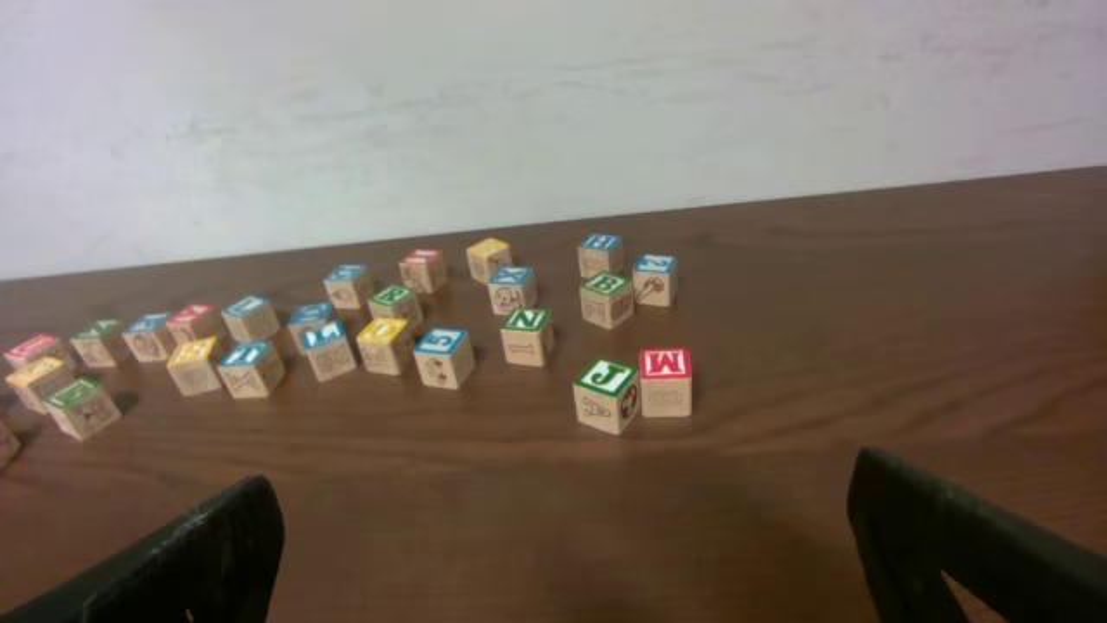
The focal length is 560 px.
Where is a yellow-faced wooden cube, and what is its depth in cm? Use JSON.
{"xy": [490, 253], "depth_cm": 50.3}
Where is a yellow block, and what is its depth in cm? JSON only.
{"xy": [383, 331], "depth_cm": 41.2}
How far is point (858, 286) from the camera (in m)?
0.433
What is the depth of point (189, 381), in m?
0.422
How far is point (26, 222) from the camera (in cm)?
65.5
